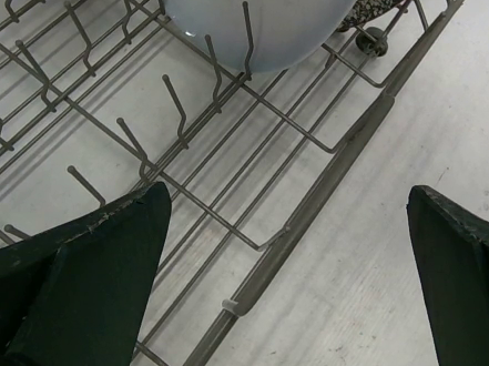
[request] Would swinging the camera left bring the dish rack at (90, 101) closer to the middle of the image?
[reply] Yes
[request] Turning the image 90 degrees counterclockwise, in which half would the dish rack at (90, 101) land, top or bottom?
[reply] Bottom
